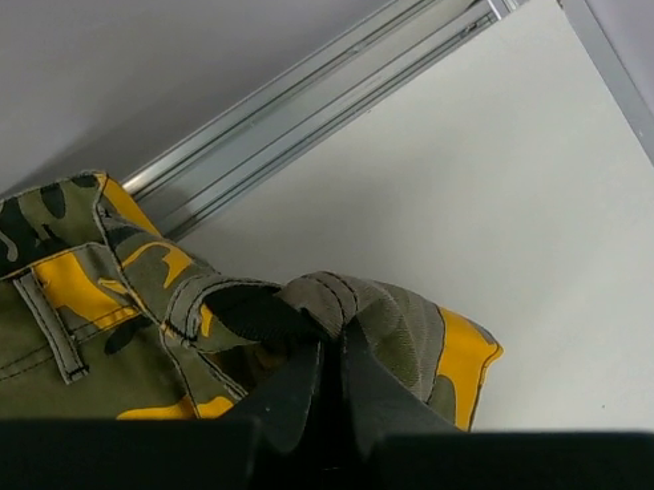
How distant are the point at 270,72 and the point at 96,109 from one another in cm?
14.4

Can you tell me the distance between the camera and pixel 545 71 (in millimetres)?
378

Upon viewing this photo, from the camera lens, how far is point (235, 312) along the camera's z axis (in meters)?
0.135

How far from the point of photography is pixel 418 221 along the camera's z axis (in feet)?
1.193

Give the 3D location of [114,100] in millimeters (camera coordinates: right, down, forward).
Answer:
(-106, -72, 264)

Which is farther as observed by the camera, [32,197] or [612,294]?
[612,294]

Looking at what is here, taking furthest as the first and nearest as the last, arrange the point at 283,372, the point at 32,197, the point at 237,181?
1. the point at 237,181
2. the point at 32,197
3. the point at 283,372

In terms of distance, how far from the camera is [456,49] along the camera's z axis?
369mm

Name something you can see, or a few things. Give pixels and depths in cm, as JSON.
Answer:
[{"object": "trousers", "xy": [105, 303], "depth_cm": 30.8}]

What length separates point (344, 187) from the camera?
356 mm

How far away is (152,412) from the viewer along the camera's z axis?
11.83 inches

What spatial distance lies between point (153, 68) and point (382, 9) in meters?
0.208

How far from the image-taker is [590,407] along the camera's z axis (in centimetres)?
38.5

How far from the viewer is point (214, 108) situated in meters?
0.365

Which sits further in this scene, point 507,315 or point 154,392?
point 507,315

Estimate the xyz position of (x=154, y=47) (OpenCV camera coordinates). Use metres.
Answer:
(-0.079, -0.091, 0.243)

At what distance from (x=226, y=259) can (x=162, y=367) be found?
79 millimetres

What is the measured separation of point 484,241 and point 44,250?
285 mm
